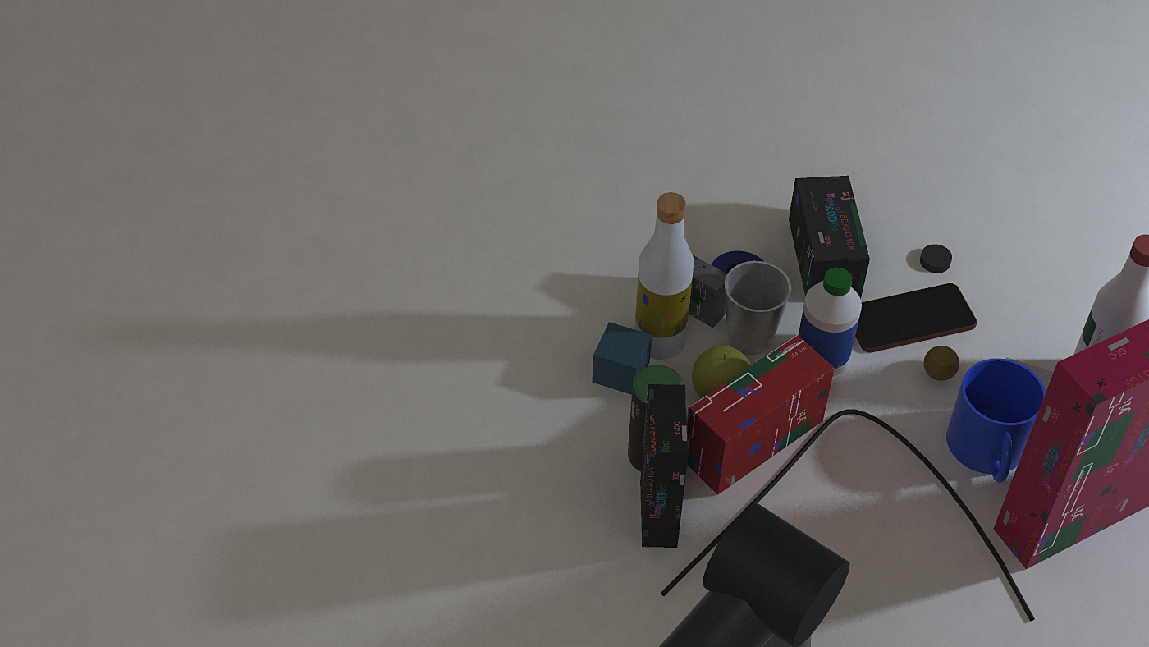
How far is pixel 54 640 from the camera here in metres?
1.721

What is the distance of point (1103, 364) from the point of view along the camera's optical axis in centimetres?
159.2

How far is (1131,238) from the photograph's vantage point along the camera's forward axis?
208.5cm

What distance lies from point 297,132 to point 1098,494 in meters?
1.075

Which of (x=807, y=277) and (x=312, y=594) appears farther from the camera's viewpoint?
(x=807, y=277)

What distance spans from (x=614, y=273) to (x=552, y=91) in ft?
1.052

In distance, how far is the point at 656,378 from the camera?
5.812 ft

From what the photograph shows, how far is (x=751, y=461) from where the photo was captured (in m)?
1.842

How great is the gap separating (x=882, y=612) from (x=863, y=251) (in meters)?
0.434

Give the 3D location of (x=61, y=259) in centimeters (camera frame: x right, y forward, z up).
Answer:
(-61.3, 203.9, 7.7)

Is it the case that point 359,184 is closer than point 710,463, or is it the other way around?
point 710,463

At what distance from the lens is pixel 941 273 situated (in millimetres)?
2046

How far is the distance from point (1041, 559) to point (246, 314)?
93.0 centimetres

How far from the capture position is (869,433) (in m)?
1.897

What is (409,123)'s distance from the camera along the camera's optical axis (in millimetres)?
2192

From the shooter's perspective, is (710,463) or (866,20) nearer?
(710,463)

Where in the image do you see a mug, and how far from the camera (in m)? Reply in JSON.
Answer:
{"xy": [998, 401], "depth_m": 1.901}

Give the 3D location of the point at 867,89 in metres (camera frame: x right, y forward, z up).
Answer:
(0.386, 2.245, 0.308)

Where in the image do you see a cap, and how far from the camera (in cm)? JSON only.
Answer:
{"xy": [936, 259], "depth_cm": 204.5}
